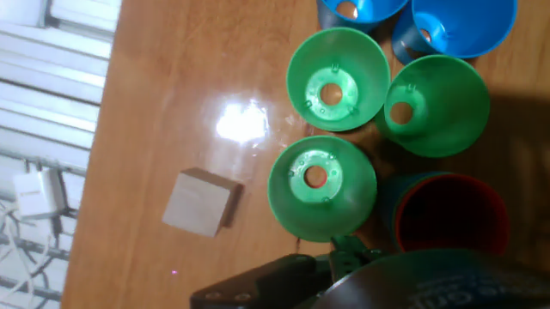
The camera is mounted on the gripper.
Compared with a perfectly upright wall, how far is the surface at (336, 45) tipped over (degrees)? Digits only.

7

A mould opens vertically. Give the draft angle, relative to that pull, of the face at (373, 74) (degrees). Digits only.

4

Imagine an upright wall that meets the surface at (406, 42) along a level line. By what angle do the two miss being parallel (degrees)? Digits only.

3

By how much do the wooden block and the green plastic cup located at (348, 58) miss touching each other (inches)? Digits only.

3

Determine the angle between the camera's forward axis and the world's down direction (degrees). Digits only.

4

